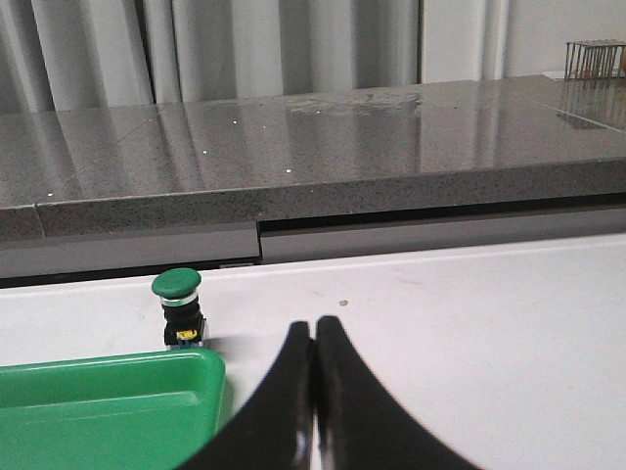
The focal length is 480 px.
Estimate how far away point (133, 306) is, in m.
0.50
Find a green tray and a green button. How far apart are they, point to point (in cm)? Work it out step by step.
Green tray: at (135, 410), depth ≈ 36.7 cm
Green button: at (177, 283), depth ≈ 38.4 cm
Difference across the image ≈ 9.7 cm
Depth difference = 38.4 - 36.7 = 1.7 cm
Total distance = √(difference across the image² + depth difference²) = √(9.7² + 1.7²) = 9.8 cm
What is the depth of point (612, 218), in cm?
56.9
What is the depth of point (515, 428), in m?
0.33
